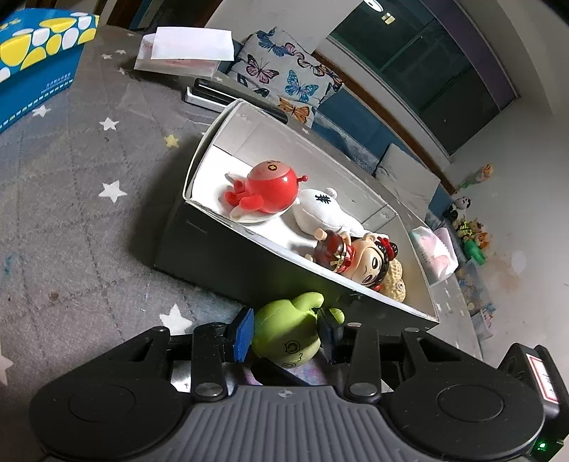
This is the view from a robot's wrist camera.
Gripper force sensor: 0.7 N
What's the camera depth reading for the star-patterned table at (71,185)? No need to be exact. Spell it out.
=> fifteen centimetres
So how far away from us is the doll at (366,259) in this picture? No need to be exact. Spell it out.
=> twenty-six centimetres
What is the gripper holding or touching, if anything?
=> A round green toy.
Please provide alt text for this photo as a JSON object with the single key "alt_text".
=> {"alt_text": "A black gripper at a green toy beside an open box of small toys on a star-patterned surface."}
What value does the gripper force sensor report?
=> The gripper force sensor reports 0.7 N.
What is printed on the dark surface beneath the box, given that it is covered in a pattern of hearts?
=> Stars, not hearts.
